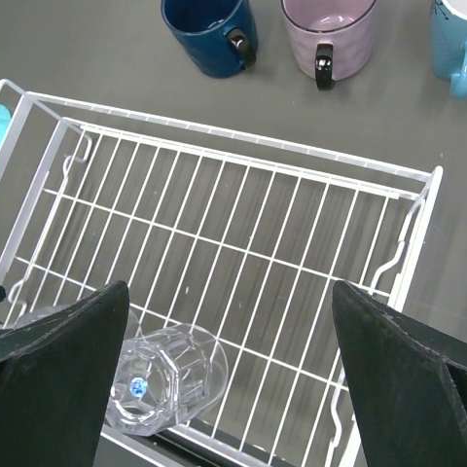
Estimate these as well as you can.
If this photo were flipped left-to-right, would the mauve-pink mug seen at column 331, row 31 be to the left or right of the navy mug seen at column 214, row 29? left
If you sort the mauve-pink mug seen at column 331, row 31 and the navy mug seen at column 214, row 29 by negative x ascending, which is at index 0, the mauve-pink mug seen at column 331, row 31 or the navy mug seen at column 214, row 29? the mauve-pink mug
